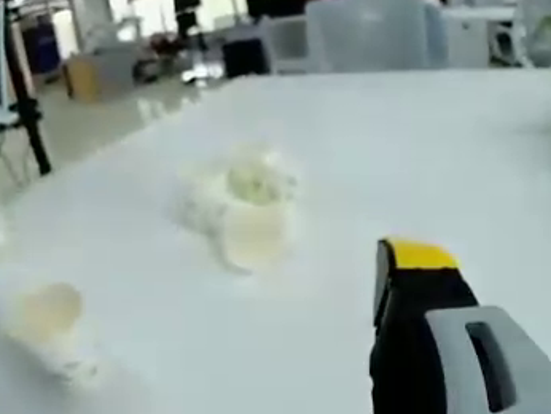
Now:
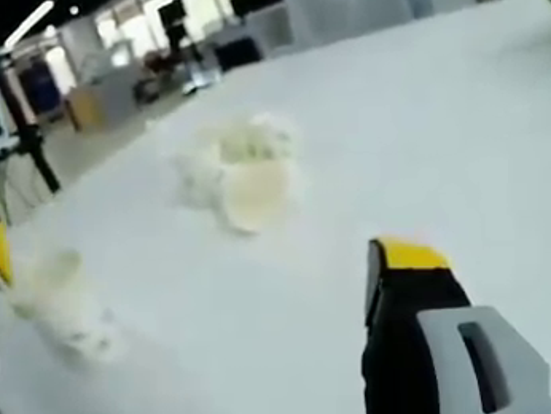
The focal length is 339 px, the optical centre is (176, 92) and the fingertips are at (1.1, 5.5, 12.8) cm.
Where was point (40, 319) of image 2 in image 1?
[33, 345]
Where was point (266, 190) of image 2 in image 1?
[267, 231]
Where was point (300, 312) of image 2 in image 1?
[285, 363]
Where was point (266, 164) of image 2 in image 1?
[270, 206]
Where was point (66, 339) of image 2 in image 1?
[58, 366]
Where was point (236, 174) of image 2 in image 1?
[239, 210]
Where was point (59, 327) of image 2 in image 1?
[52, 354]
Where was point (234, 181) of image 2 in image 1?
[236, 217]
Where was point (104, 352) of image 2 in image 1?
[93, 379]
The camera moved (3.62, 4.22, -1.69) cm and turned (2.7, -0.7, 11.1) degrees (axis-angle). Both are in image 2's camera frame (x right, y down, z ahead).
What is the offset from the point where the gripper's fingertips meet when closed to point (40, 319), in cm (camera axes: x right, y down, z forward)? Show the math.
Match in image 1: (33, 345)
Lens distortion: too large to triangulate
Estimated depth ≈ 18.2 cm
Right of the camera ≈ -9.4 cm
Down from the camera ≈ 15.7 cm
From the fingertips = (right, down, depth) − fingertips = (-9.4, 15.7, 18.2) − (1.1, 5.5, 12.8) = (-10.5, 10.2, 5.4) cm
Between the fingers? no
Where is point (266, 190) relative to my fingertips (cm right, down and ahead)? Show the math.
Match in image 1: (267, 231)
Lens distortion: too large to triangulate
Estimated depth ≈ 34.9 cm
Right of the camera ≈ 9.8 cm
Down from the camera ≈ 10.6 cm
From the fingertips = (right, down, depth) − fingertips = (9.8, 10.6, 34.9) − (1.1, 5.5, 12.8) = (8.7, 5.1, 22.1) cm
Between the fingers? no
